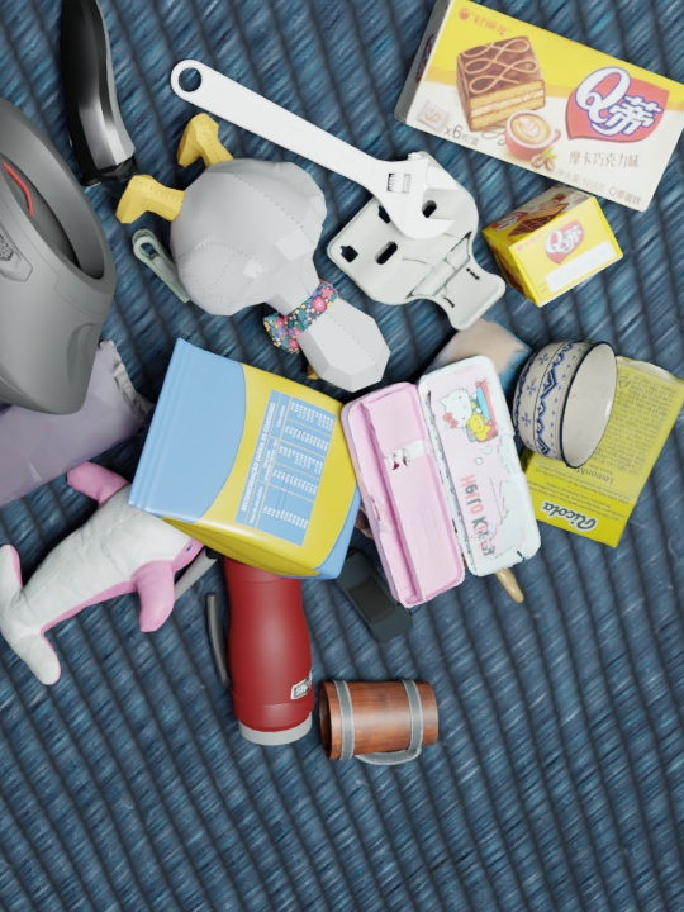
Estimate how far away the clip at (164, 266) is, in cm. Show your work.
Opposite edges: (134, 232), (188, 303)
True span parallel to the image plane ≈ 8.0 cm
Apparent span = √((188 − 134)² + (303 − 232)²) = 89 px
Focal length ≈ 1160 px
Distance from the camera = focal length × true span / apparent span = 1160 × 8.0 / 89 = 104.3 cm
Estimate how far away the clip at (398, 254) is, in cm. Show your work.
Opposite edges: (369, 199), (486, 312)
True span parallel to the image plane ≈ 14.6 cm
Apparent span = √((486 − 369)² + (312 − 199)²) = 163 px
Distance from the camera = focal length × true span / apparent span = 1160 × 14.6 / 163 = 103.9 cm
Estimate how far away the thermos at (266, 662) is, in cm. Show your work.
Opposite edges: (244, 564), (276, 745)
True span parallel to the image plane ≈ 18.6 cm
Apparent span = √((276 − 244)² + (745 − 564)²) = 184 px
Distance from the camera = focal length × true span / apparent span = 1160 × 18.6 / 184 = 117.3 cm
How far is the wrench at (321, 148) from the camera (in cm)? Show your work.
Opposite edges: (185, 59), (454, 224)
True span parallel to the image plane ≈ 27.0 cm
Apparent span = √((454 − 185)² + (224 − 59)²) = 316 px
Distance from the camera = focal length × true span / apparent span = 1160 × 27.0 / 316 = 99.1 cm
